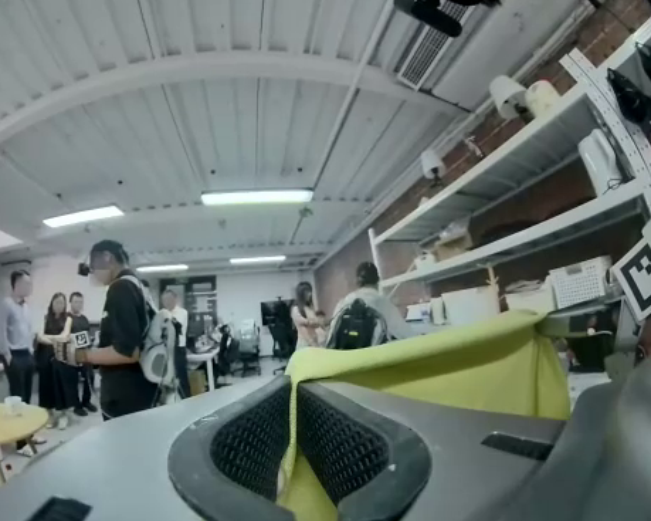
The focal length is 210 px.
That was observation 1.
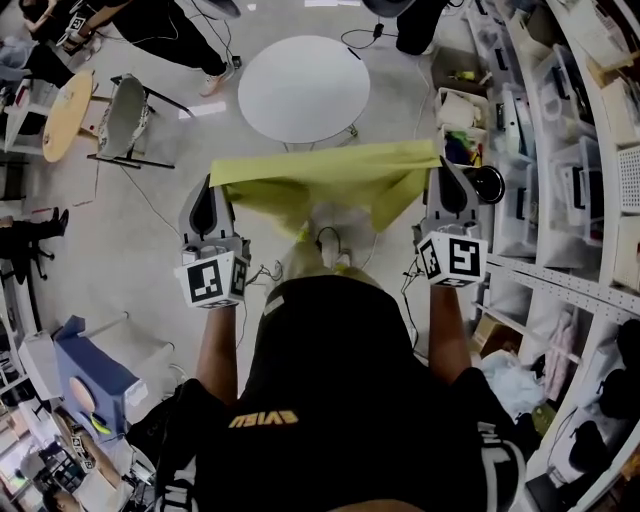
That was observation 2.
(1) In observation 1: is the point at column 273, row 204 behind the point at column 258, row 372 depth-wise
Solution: No.
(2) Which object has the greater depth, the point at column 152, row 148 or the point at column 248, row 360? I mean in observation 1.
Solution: The point at column 248, row 360.
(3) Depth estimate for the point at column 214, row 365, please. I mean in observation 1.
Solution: 2.78 m.
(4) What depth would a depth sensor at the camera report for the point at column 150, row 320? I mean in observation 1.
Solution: 0.80 m.
